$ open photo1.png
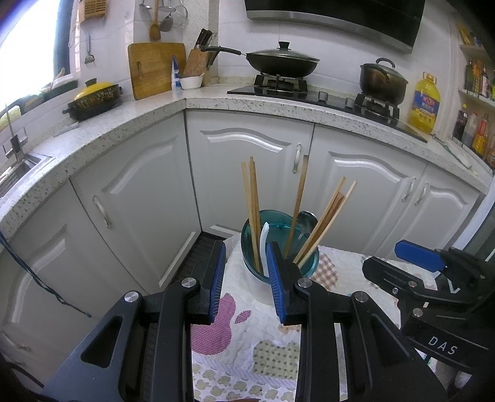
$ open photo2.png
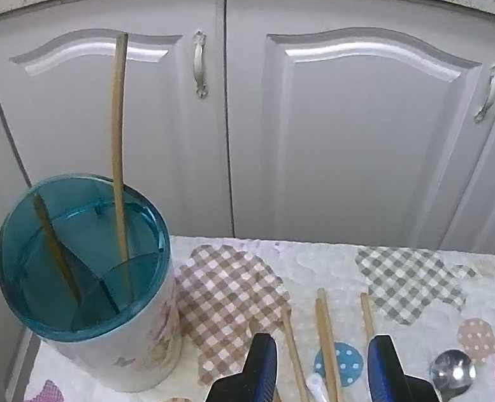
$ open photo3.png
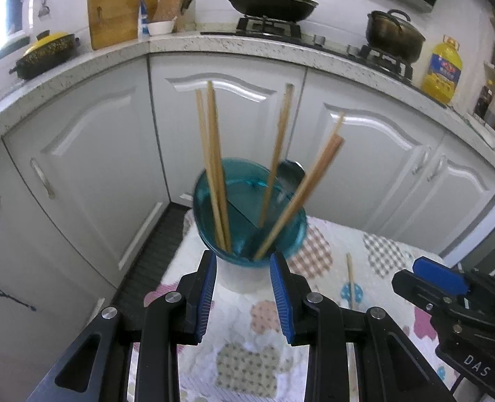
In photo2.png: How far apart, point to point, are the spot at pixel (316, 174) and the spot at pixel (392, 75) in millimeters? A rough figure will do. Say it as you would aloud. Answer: Two hundred twenty-nine millimetres.
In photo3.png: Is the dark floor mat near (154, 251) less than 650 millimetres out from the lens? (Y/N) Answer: N.
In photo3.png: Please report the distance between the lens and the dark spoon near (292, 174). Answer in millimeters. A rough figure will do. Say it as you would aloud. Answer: Two hundred thirty millimetres.
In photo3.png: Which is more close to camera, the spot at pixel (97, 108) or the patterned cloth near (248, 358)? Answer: The patterned cloth near (248, 358).
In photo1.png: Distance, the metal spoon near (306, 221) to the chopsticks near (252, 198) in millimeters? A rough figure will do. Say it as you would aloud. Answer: Ninety-four millimetres.
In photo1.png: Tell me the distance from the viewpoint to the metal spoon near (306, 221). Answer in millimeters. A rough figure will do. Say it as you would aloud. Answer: Two hundred eighty-nine millimetres.
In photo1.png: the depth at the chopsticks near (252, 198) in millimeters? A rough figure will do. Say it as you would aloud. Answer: Two hundred eighty millimetres.
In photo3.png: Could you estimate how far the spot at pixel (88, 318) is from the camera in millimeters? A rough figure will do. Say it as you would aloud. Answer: Four hundred seventy-one millimetres.
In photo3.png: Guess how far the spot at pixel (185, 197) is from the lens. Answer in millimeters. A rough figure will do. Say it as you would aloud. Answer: Nine hundred ten millimetres.
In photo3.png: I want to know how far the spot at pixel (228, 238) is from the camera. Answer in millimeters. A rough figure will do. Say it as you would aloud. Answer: Two hundred fifty-nine millimetres.
